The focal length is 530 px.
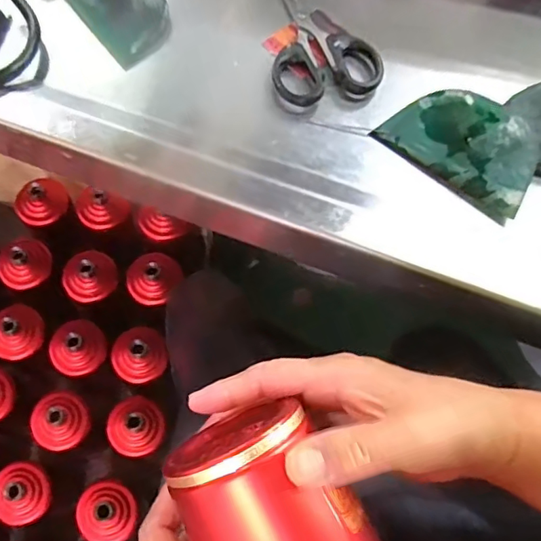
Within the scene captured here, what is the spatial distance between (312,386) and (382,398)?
0.03 metres

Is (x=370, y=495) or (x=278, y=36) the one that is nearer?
(x=370, y=495)

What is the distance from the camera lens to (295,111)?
37.4cm

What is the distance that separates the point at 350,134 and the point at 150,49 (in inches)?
6.02

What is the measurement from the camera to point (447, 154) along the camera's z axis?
13.98 inches

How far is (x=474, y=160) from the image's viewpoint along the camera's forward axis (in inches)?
13.82

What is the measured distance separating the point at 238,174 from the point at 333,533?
0.21 metres

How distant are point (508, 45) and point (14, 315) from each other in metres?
0.63

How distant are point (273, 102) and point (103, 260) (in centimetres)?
46.5

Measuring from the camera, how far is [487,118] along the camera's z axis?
35.7 cm

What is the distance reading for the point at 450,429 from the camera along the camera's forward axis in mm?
231

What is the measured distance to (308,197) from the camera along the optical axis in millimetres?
334

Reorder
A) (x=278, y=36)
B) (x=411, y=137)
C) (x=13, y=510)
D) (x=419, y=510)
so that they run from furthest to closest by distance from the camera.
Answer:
1. (x=13, y=510)
2. (x=278, y=36)
3. (x=411, y=137)
4. (x=419, y=510)

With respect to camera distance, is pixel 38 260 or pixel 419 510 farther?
pixel 38 260

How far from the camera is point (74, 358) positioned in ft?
2.32

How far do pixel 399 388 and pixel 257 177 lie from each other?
0.16 meters

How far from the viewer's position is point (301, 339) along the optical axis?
0.51m

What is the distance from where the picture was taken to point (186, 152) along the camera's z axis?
34.2 cm

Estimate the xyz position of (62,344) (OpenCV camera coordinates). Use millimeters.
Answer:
(-288, 103, 702)

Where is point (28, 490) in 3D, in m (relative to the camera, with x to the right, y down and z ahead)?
(-0.311, 0.283, 0.624)

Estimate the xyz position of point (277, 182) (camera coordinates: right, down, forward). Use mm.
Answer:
(2, -51, 338)

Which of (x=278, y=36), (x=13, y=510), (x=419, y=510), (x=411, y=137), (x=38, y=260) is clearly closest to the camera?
(x=419, y=510)
